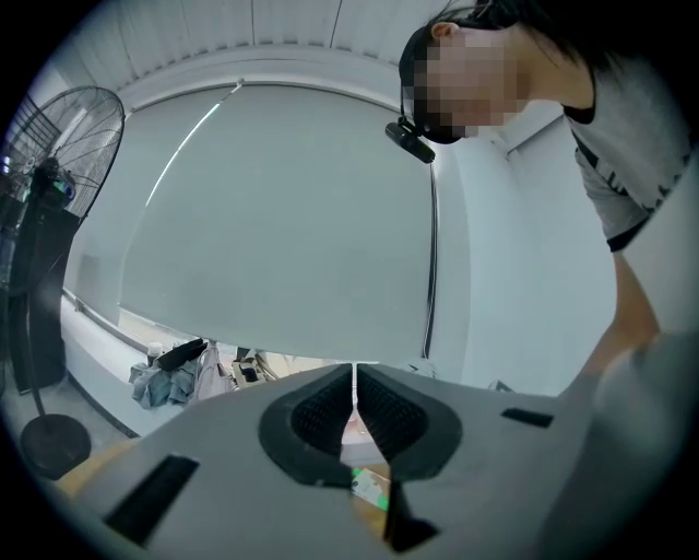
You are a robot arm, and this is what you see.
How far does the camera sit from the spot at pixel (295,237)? In this image, the depth of the spot at pixel (295,237) is roughly 73.4 centimeters.
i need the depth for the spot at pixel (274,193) In this image, the depth of the spot at pixel (274,193) is roughly 73.0 centimeters.
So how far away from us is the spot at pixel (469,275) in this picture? The estimated depth of the spot at pixel (469,275) from the camera is 68.9 centimeters.
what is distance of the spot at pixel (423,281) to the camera In camera coordinates, the spot at pixel (423,281) has a depth of 89.8 centimeters.
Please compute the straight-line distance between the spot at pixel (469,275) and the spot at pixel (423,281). The distance separating the spot at pixel (469,275) and the spot at pixel (423,281) is roughly 26.0 centimeters.
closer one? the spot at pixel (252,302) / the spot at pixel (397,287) Weighing the spot at pixel (252,302) against the spot at pixel (397,287) for camera distance, the nearer is the spot at pixel (252,302).
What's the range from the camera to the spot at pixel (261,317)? From the viewpoint of this photo, the spot at pixel (261,317) is 65.8 centimeters away.
